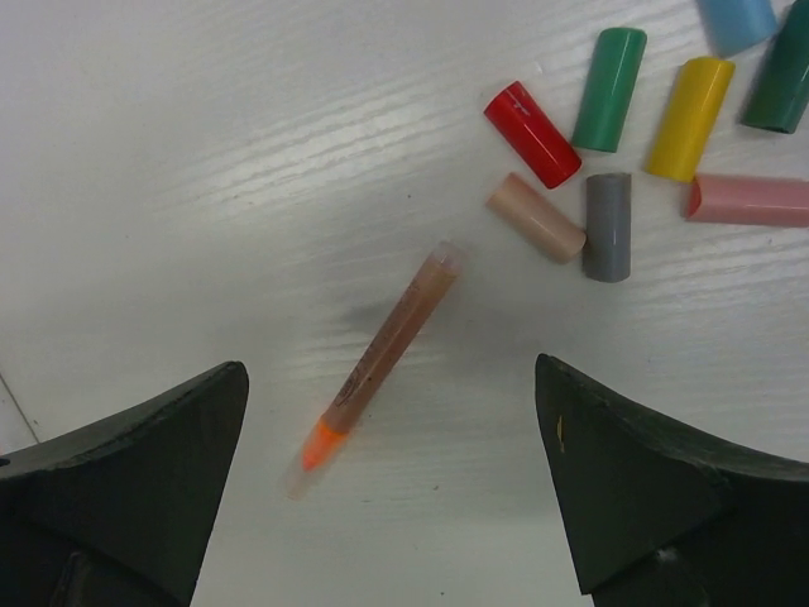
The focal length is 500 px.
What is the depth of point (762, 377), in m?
0.15
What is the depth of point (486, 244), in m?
0.16
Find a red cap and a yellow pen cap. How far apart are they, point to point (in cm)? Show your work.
Red cap: at (512, 110), depth ≈ 14.0 cm
Yellow pen cap: at (703, 79), depth ≈ 12.7 cm
Difference in the image plane ≈ 4.7 cm
Depth difference = 14.0 - 12.7 = 1.3 cm
Straight-line distance = √(difference in the image plane² + depth difference²) = √(4.7² + 1.3²) = 4.9 cm
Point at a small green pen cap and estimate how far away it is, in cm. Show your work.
Position in the image: (622, 44)
Edge pixels: (587, 82), (632, 94)
Size in the image = √((632 - 587)² + (94 - 82)²) = 47 px
True size ≈ 1.2 cm
Depth = focal length · true size / size in the image = 500 · 1.2 / 47 = 12.8 cm
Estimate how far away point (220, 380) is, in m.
0.13
